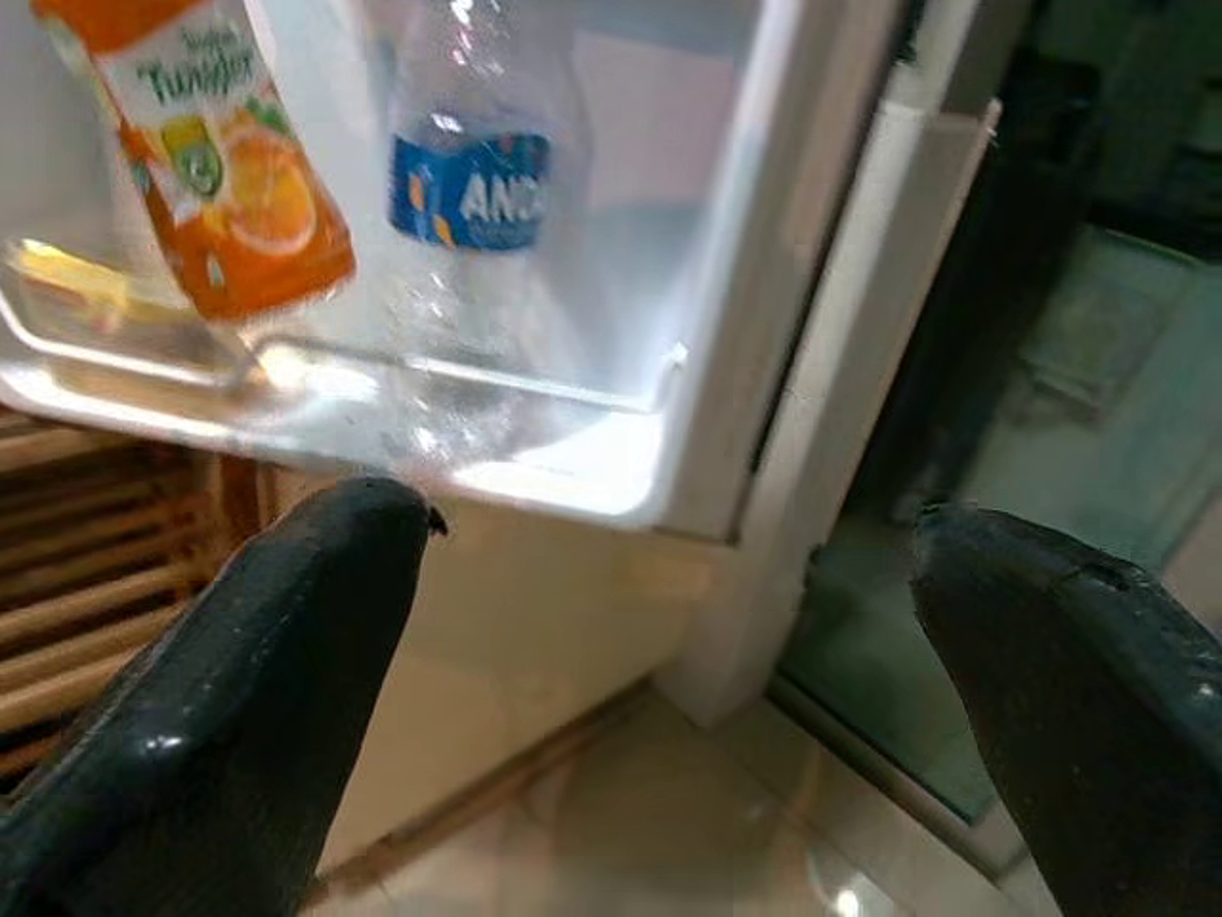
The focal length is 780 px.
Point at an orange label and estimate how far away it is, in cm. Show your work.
Pixel: (228, 169)
Opposite edges: (130, 171), (276, 94)
Apparent size = √((276 - 130)² + (171 - 94)²) = 165 px
True size ≈ 5.0 cm
Depth = focal length × true size / apparent size = 780 × 5.0 / 165 = 23.6 cm
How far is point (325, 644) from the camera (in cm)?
7.1
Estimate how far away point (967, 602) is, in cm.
8.8
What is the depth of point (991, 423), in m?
1.098
